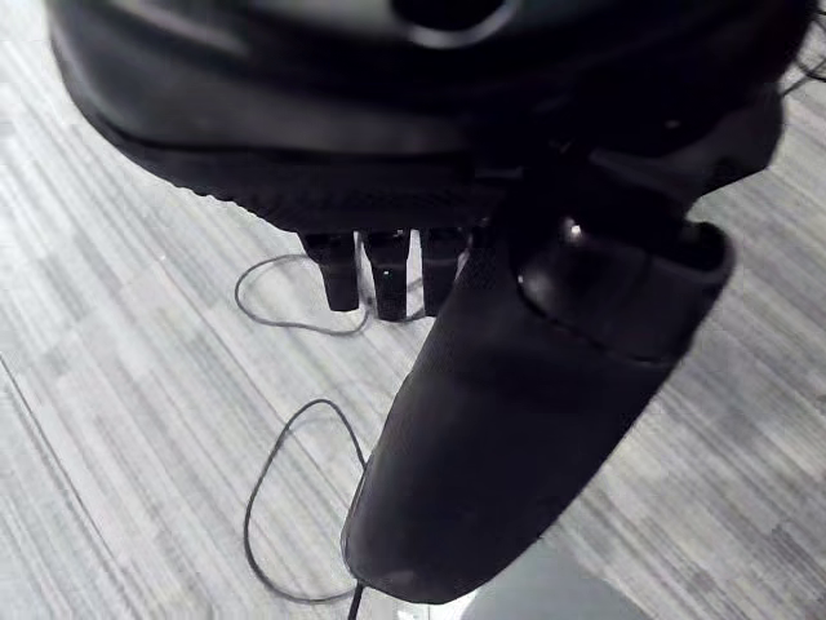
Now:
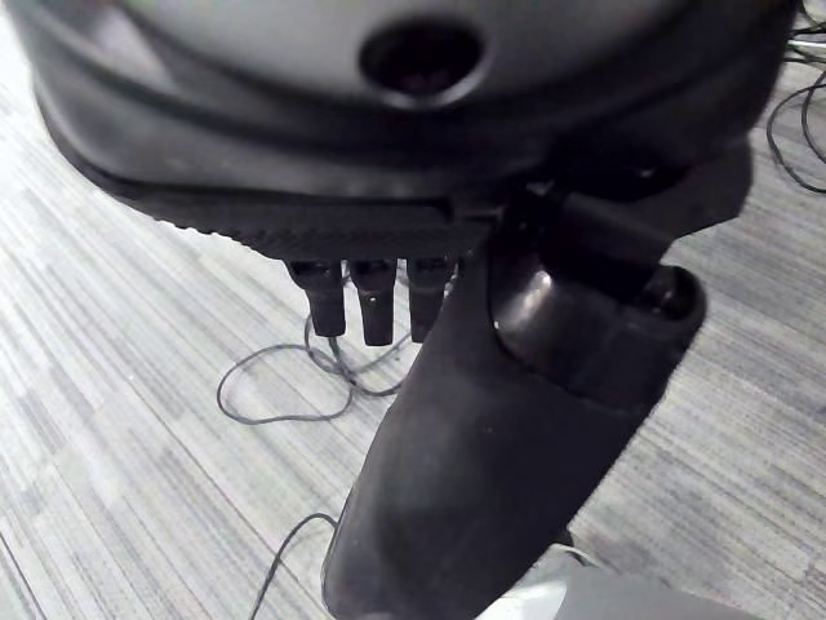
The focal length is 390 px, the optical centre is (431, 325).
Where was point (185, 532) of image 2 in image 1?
[213, 413]
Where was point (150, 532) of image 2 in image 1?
[178, 408]
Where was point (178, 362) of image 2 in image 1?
[213, 251]
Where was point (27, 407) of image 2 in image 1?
[49, 271]
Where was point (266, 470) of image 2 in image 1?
[297, 369]
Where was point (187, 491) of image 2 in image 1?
[217, 376]
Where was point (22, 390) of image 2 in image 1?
[43, 253]
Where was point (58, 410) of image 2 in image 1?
[83, 278]
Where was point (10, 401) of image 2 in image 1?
[30, 261]
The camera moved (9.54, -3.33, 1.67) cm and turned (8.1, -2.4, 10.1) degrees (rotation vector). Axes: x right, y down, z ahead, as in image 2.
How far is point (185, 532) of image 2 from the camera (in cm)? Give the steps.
In image 1: (213, 413)
Lens distortion: small
Without the rotation = (213, 413) rotated by (-8.1, 2.4, -10.1) degrees = (248, 508)
Parallax in x = 248 - 185 = 63 px
Pixels from centre = 248 - 431 = -183 px
Depth = (focal length × move right - pixels from centre × move ahead) / parallax = (390 × 9.54 - (-183) × 1.67) / 63 = (3720.6 - (-305.61)) / 63 = 4026.21 / 63 = 63.9 cm
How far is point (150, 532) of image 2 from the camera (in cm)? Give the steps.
In image 1: (178, 408)
Lens distortion: small
Without the rotation = (178, 408) rotated by (-8.1, 2.4, -10.1) degrees = (212, 508)
Parallax in x = 212 - 150 = 62 px
Pixels from centre = 212 - 431 = -219 px
Depth = (focal length × move right - pixels from centre × move ahead) / parallax = (390 × 9.54 - (-219) × 1.67) / 62 = (3720.6 - (-365.73)) / 62 = 4086.33 / 62 = 65.9 cm
